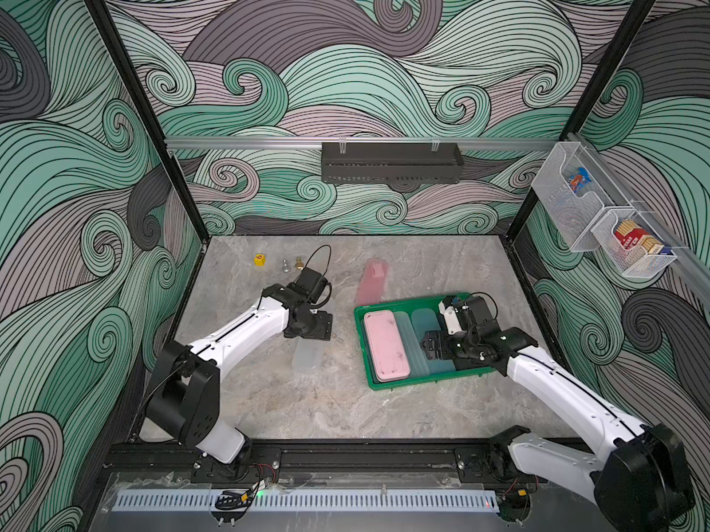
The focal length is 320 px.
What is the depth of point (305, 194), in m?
1.15
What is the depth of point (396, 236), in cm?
125.3
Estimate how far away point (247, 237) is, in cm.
125.2
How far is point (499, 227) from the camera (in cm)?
125.9
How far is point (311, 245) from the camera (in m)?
1.21
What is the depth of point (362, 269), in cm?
113.6
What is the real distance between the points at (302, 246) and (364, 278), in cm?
27.9
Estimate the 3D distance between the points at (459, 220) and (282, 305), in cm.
88.4
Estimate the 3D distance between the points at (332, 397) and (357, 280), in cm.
39.5
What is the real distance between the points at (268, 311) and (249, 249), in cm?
67.4
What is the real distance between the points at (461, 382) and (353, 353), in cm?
30.5
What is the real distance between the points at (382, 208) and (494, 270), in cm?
45.2
